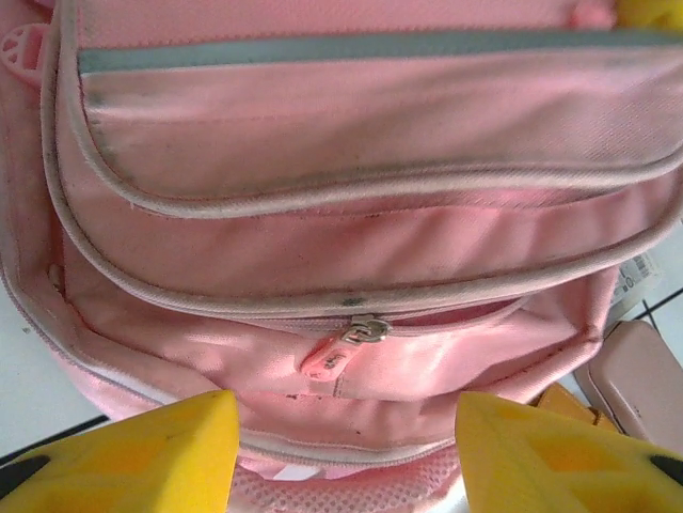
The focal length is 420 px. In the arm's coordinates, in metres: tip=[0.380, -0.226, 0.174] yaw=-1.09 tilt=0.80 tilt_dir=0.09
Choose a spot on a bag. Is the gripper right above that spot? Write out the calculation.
Bag: pixel (349, 213)
Going straight down, the gripper lands at: (275, 396)
Gap right in the image ≈ 0.010 m
Gap up in the image ≈ 0.056 m
Image right, in the arm's axes = (cos(yaw), sin(yaw)) = (cos(-1.09), sin(-1.09)) = (0.462, -0.887)
Image up, in the arm's axes = (-sin(yaw), cos(yaw)) = (0.887, 0.462)
Move = gap right · image right + gap up · image up = 0.010 · (0.462, -0.887) + 0.056 · (0.887, 0.462) = (0.054, 0.017) m
Goal = tip + move = (0.380, -0.226) + (0.054, 0.017) = (0.434, -0.209) m
Length of the move = √(0.054² + 0.017²) = 0.057 m
Lined up (within 0.02 m)? 0.057 ≥ 0.02, so no
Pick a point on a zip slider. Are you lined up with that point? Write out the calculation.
Zip slider: pixel (333, 360)
Going straight down, the gripper lands at: (275, 396)
Gap right in the image ≈ 0.017 m
Gap up in the image ≈ 0.013 m
Image right, in the arm's axes = (cos(yaw), sin(yaw)) = (cos(-1.09), sin(-1.09)) = (0.462, -0.887)
Image up, in the arm's axes = (-sin(yaw), cos(yaw)) = (0.887, 0.462)
Move = gap right · image right + gap up · image up = 0.017 · (0.462, -0.887) + 0.013 · (0.887, 0.462) = (0.019, -0.009) m
Goal = tip + move = (0.380, -0.226) + (0.019, -0.009) = (0.399, -0.235) m
Length of the move = √(0.019² + (-0.009)²) = 0.021 m
Lined up (within 0.02 m)? 0.021 ≥ 0.02, so no
